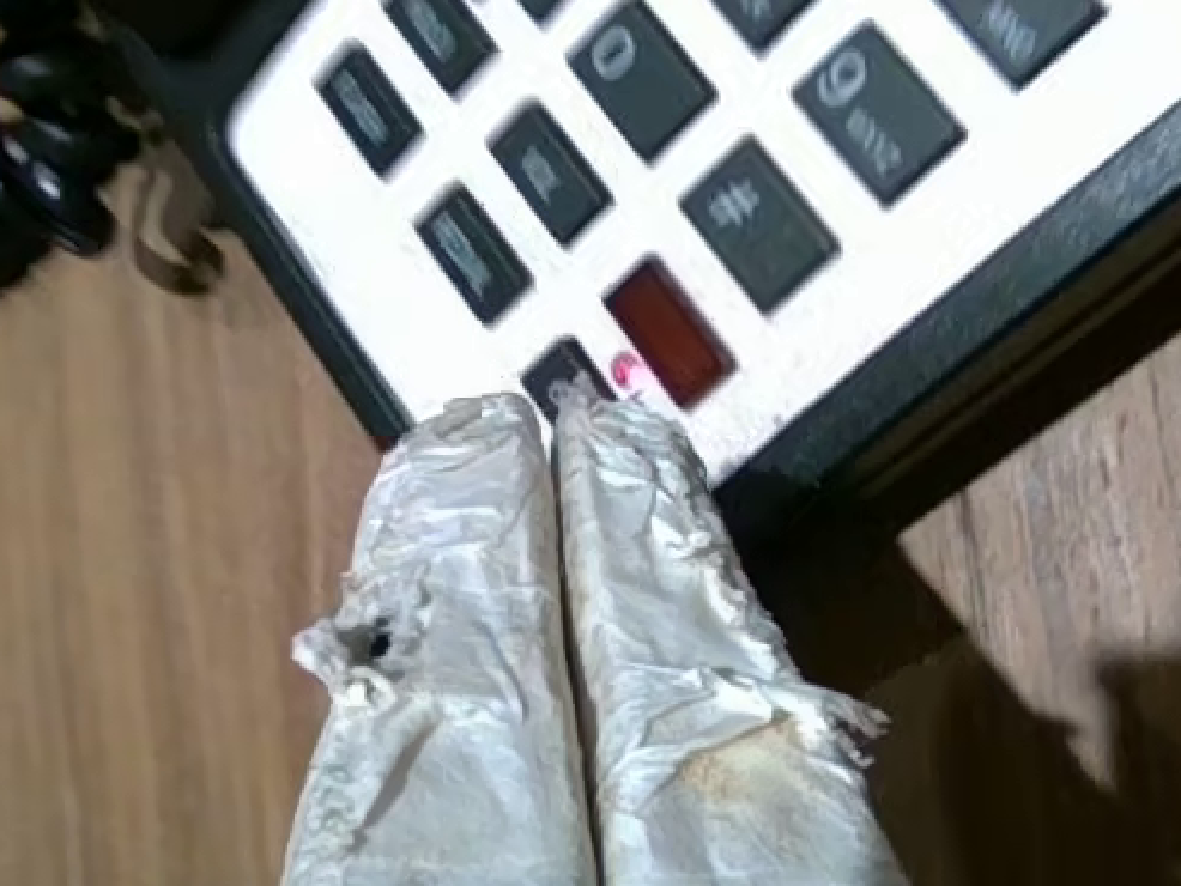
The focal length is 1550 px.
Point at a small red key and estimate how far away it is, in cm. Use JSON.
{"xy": [669, 334], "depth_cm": 15.8}
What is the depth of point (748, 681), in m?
0.093
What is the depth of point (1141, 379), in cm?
17.0
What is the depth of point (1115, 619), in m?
0.171
